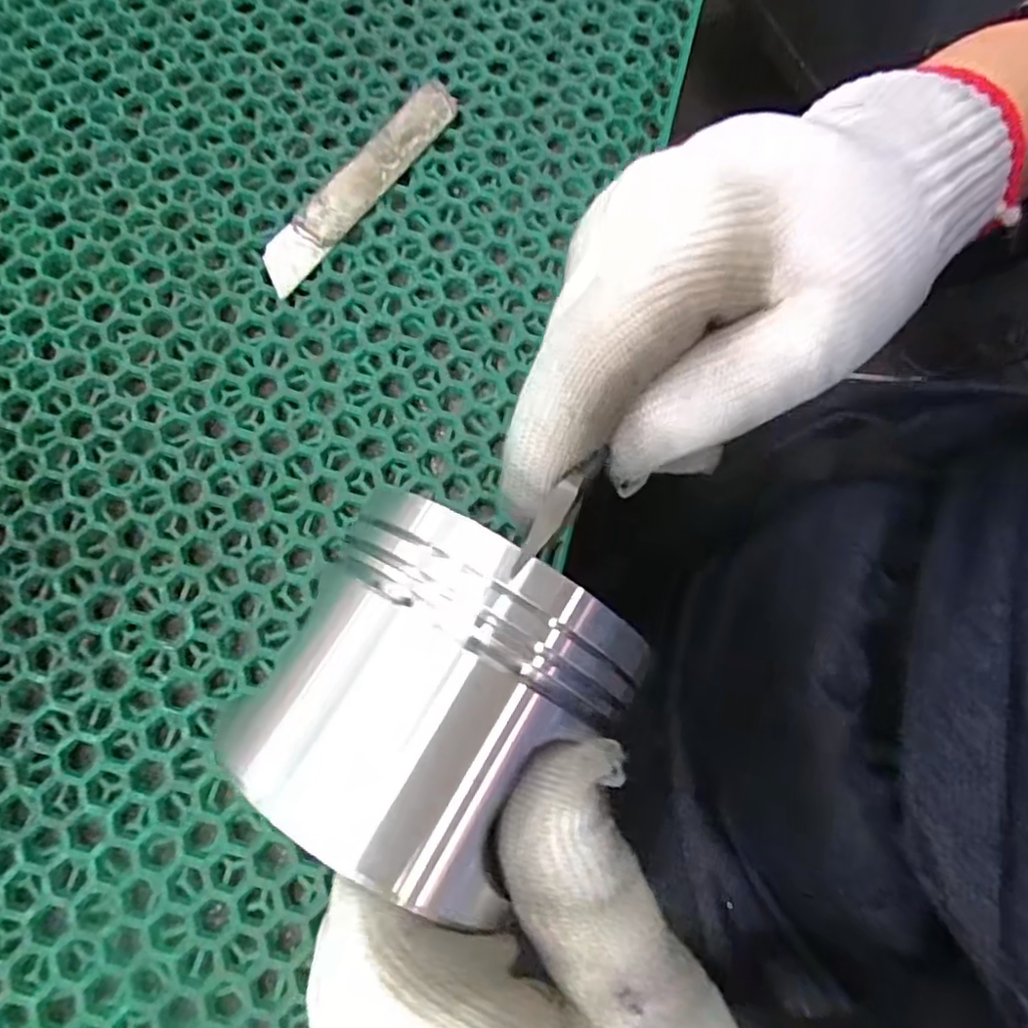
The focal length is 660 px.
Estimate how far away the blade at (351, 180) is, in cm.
24.2
